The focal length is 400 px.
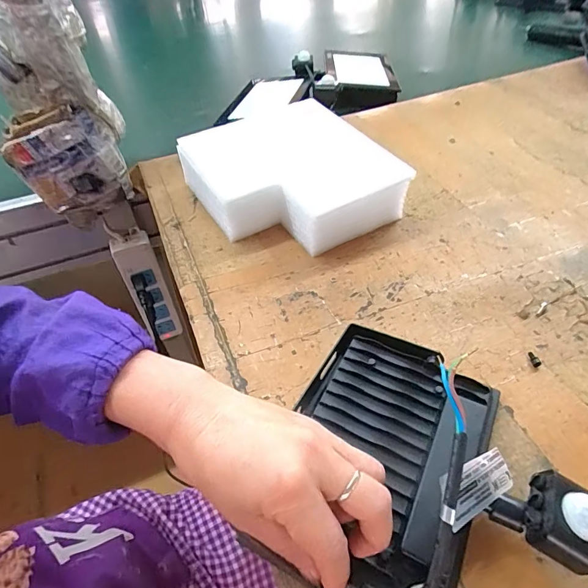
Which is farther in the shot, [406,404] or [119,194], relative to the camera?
[119,194]

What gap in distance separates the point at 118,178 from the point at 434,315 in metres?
0.431

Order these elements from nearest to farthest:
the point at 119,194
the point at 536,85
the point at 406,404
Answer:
the point at 406,404 < the point at 119,194 < the point at 536,85

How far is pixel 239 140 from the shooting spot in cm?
51.6

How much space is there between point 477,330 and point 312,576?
0.819 feet

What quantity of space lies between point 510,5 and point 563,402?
1343 millimetres

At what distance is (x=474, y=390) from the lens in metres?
0.307

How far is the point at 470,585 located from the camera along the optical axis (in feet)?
0.795

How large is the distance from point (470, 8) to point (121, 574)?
5.593 feet

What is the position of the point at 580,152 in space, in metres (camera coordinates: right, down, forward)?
(0.405, -0.200, 0.570)

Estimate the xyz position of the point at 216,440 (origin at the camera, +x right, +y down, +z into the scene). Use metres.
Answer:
(-0.042, 0.078, 0.216)

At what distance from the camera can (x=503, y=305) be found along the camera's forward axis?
1.277ft

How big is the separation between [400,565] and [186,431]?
14.6cm

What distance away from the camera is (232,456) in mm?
208

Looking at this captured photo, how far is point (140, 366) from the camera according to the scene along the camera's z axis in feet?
0.834

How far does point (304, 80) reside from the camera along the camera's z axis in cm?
73.8

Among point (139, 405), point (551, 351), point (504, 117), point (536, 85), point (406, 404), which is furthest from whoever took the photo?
point (536, 85)

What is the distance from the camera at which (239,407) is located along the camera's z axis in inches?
9.24

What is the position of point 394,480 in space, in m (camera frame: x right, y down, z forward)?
(0.066, 0.123, 0.267)

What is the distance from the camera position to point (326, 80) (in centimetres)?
66.4

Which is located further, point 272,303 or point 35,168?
point 35,168

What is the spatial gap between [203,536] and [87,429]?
23.1 centimetres

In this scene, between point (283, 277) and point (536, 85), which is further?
point (536, 85)
